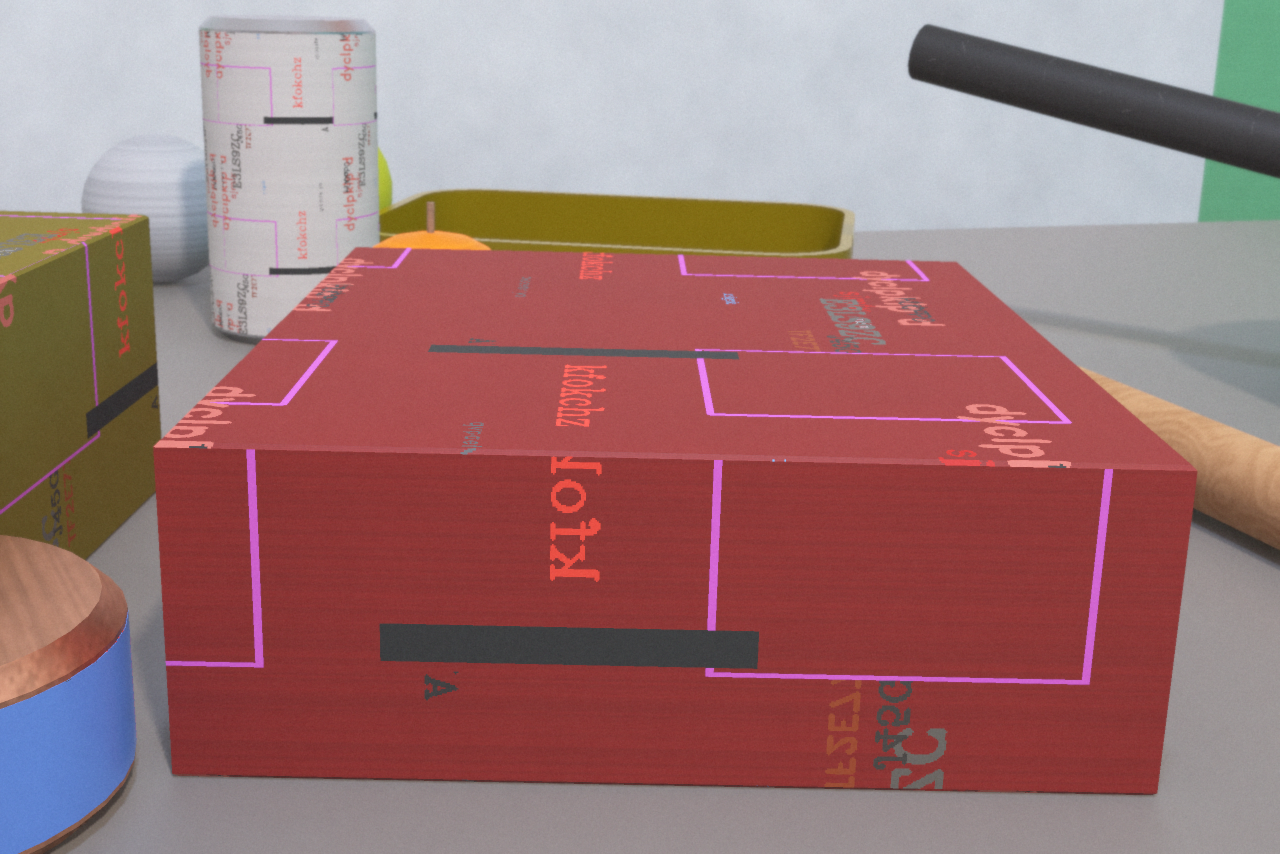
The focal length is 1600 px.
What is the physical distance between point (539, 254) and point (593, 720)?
206 millimetres

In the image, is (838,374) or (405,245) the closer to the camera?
(838,374)

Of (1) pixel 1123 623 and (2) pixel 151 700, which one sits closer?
(1) pixel 1123 623

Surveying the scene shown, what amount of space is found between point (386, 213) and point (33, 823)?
1.735ft

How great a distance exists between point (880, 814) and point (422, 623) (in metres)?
0.09

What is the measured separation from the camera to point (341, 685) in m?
0.28

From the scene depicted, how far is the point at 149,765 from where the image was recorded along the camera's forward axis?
0.29 meters

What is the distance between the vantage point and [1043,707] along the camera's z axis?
0.28m

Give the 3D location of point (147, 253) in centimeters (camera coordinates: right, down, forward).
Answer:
(-13.1, -4.6, 42.7)

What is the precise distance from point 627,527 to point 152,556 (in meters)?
0.17

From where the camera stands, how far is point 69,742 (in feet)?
0.84

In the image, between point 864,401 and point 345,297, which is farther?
point 345,297

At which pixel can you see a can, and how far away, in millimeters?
(285,159), 592 millimeters

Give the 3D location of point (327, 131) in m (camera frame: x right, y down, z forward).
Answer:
(-0.116, -0.110, 0.596)

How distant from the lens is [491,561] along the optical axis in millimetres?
276

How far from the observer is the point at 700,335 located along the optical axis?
362 mm

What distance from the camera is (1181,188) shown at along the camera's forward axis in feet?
3.77

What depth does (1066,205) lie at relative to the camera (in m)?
1.12
